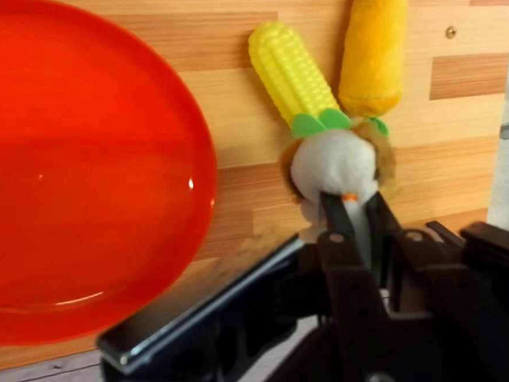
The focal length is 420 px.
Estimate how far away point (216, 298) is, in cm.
9.8
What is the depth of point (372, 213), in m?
0.153
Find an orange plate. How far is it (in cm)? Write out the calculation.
Position in the image: (53, 167)
Endpoints: (65, 5), (65, 339)
Apparent span = 339 - 5 = 334 px
Real span ≈ 18.2 cm
Distance from the camera = focal length · real span / apparent span = 420 · 18.2 / 334 = 22.9 cm
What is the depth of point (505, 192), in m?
1.119
